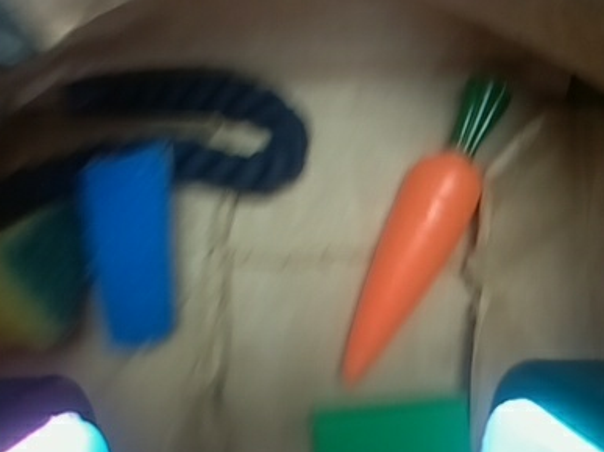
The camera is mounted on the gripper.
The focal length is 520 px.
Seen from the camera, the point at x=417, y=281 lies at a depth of 19 centimeters.
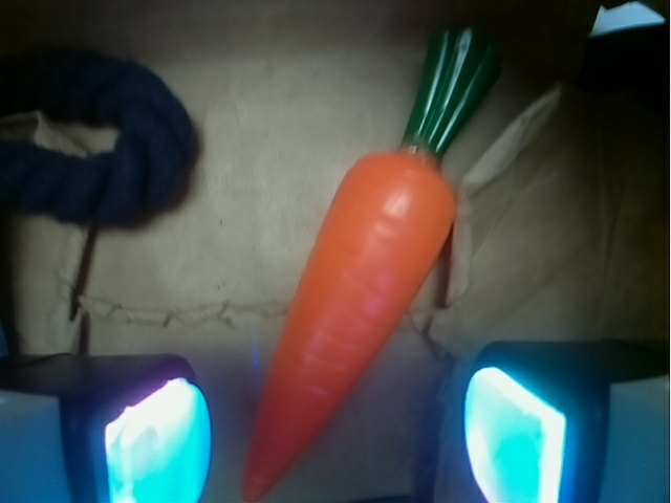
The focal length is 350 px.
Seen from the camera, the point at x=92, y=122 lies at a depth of 9 centimeters.
